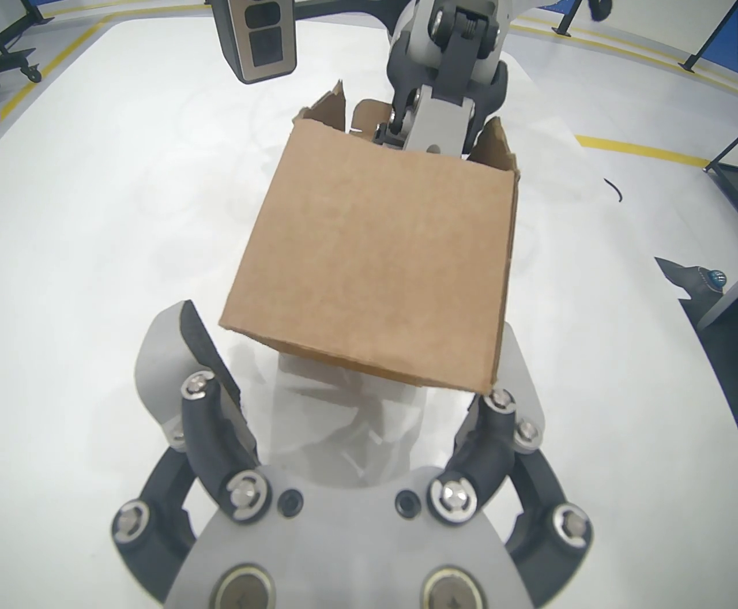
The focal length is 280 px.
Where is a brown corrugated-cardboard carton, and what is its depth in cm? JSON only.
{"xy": [375, 263], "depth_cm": 8.2}
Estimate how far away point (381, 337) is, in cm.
7.6
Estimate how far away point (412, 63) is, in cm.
9.9
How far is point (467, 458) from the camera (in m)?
0.067
